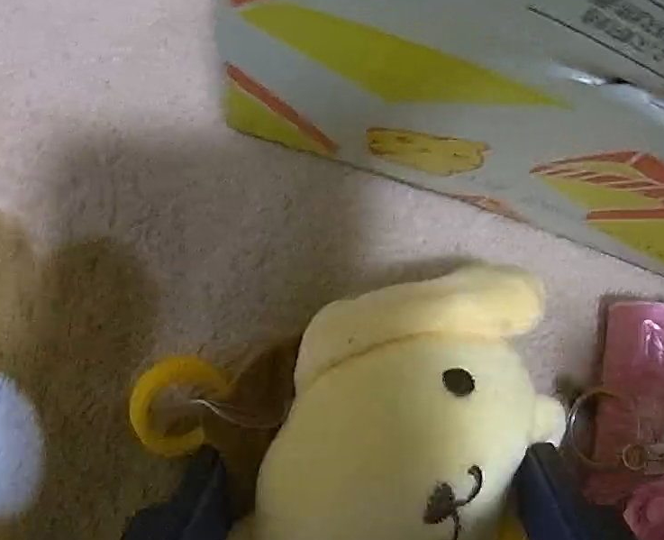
At what distance from the camera does the yellow dog at (394, 498) appear? No need to be exact. Answer: 10 cm from the camera.
